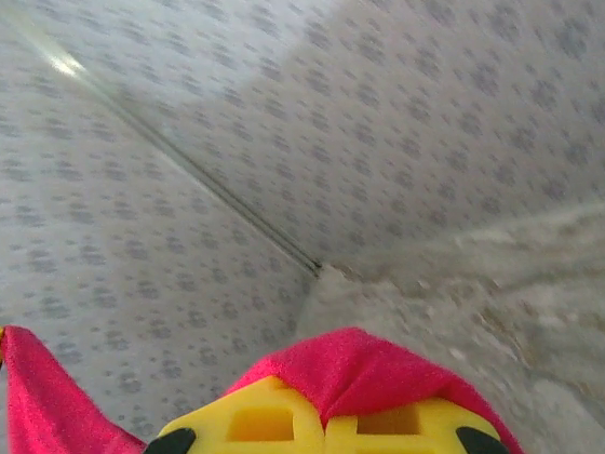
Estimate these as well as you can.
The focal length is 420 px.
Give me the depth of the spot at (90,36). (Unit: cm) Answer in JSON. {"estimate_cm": 80.0}
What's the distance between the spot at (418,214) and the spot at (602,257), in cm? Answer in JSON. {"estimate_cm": 35.0}
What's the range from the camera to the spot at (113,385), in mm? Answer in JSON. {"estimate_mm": 814}
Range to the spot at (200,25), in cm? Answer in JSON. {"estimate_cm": 69.8}
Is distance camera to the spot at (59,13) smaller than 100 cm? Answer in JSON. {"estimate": true}
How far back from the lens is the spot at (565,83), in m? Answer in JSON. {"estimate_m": 0.562}
